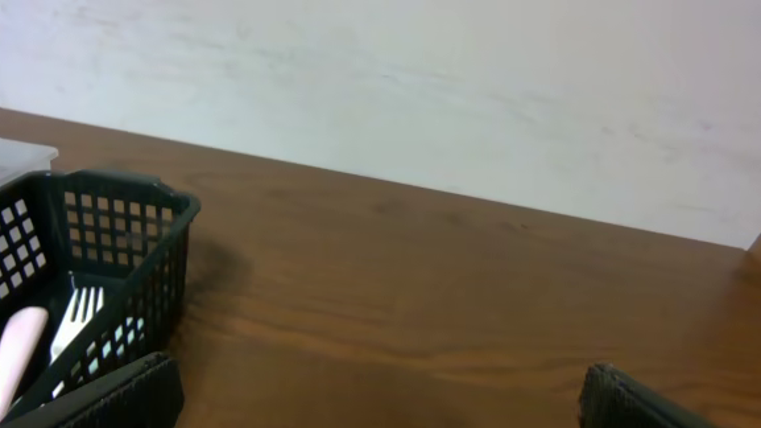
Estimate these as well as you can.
(1) The black basket seen at 83,229: left or right of the hand?
Solution: left
(2) Teleop check — nudging the hand 10 cm forward, would it still be short of the black basket seen at 83,229? (Y/N)
Solution: Y
